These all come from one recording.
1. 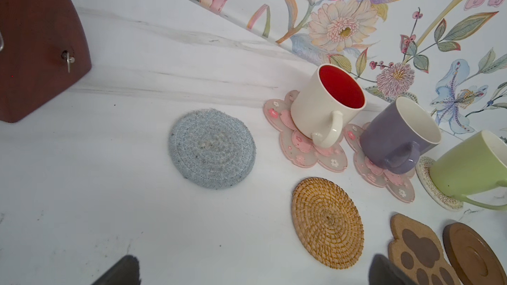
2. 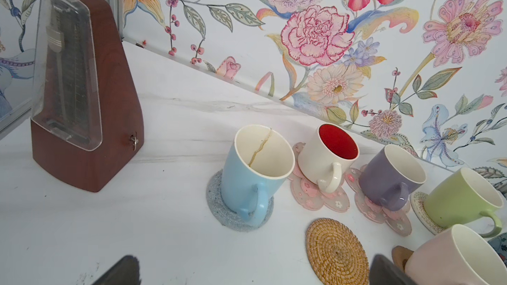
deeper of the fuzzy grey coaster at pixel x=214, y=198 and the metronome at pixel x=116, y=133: The fuzzy grey coaster
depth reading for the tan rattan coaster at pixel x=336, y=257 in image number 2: 35.8 cm
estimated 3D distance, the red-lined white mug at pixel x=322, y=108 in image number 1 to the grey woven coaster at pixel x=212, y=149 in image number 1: 15.8 cm
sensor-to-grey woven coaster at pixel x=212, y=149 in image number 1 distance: 28.7 cm
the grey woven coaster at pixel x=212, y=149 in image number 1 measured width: 10.6 cm
